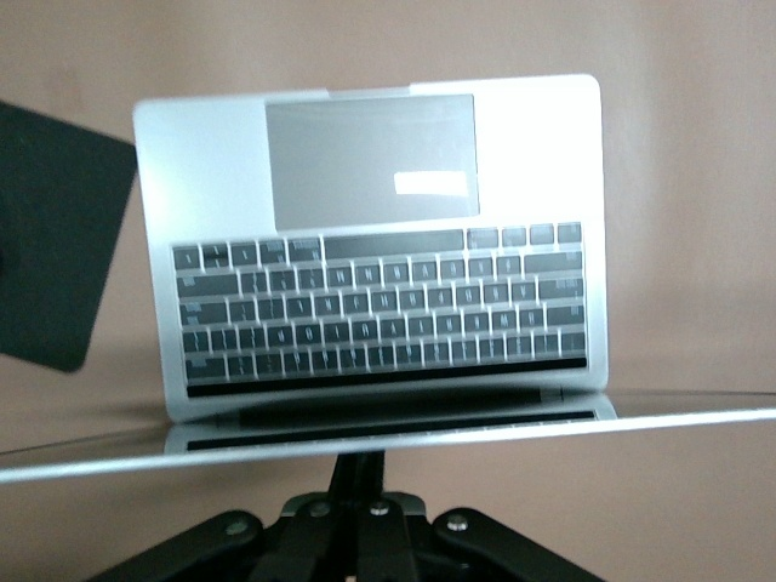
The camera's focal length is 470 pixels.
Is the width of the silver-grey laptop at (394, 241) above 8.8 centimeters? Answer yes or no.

Yes.

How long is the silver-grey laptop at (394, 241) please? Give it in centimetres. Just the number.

30.3

